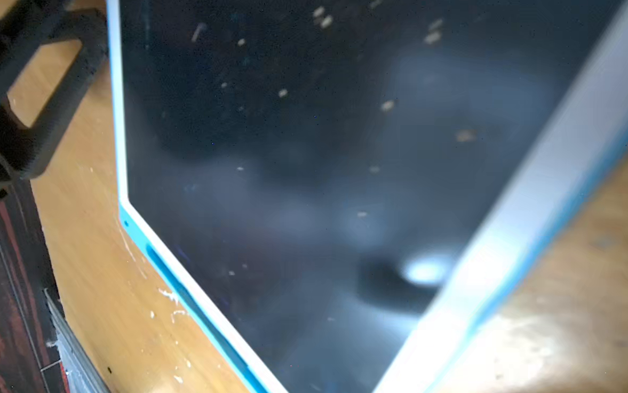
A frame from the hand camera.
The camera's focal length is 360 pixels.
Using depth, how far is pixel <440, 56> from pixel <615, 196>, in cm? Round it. about 4 centimeters
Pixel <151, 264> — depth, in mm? about 196 millimeters
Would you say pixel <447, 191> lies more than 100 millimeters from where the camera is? nope
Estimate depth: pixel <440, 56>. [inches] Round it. about 3 inches
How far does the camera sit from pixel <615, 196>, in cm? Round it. about 6 centimeters
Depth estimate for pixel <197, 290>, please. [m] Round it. about 0.16 meters
